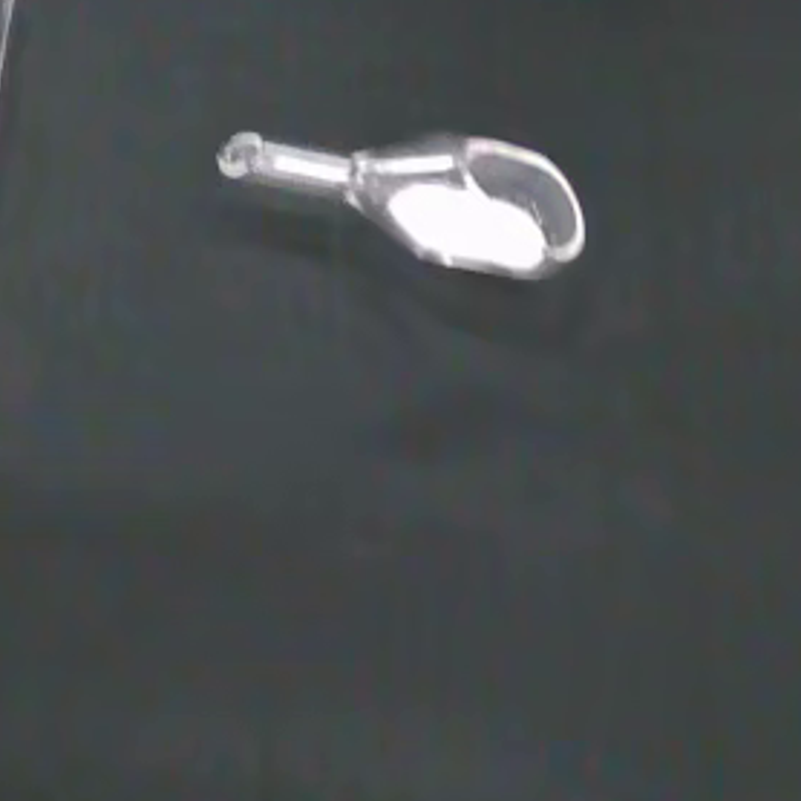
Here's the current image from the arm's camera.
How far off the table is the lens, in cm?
It's 39.4 centimeters up.
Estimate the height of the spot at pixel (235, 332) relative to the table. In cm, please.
Its height is 0.0 centimeters.
